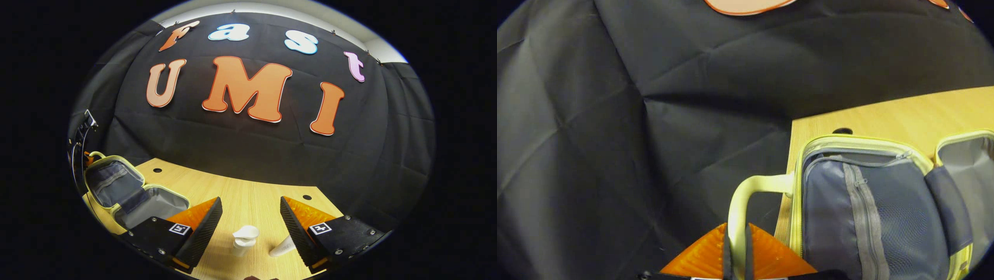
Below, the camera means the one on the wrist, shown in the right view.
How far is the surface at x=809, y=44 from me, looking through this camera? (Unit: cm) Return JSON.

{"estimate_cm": 43.6}

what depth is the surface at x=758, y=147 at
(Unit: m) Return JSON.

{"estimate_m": 0.653}

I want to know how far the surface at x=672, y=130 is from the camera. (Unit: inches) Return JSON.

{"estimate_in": 23.4}

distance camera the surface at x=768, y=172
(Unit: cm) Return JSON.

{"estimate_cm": 65.1}

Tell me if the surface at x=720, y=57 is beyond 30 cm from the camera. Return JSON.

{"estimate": true}

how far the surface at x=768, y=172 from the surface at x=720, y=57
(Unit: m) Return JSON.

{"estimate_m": 0.454}

